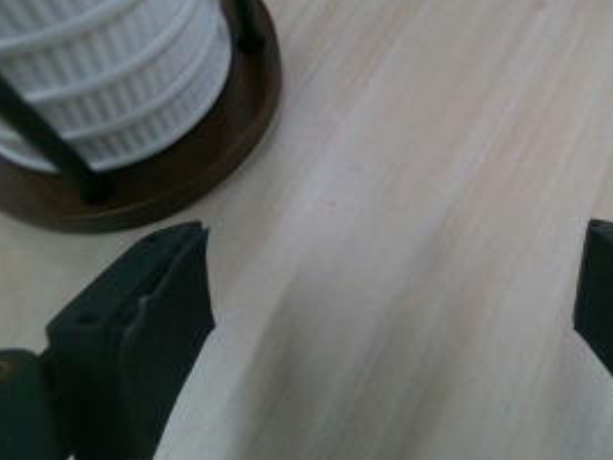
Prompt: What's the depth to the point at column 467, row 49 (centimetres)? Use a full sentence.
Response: Looking through the camera, the point at column 467, row 49 is about 17.2 centimetres away.

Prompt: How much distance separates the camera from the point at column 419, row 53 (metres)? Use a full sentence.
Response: Measured from the camera, the point at column 419, row 53 is 0.171 metres away.

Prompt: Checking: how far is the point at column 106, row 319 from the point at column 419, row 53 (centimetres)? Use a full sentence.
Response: The distance separating the point at column 106, row 319 and the point at column 419, row 53 is roughly 14.4 centimetres.

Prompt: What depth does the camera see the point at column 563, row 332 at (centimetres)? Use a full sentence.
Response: From where the picture was taken, the point at column 563, row 332 is about 13.2 centimetres away.

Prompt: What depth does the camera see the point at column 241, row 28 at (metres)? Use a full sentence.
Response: The point at column 241, row 28 sits 0.149 metres from the camera.

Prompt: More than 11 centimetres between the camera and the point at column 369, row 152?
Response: Yes

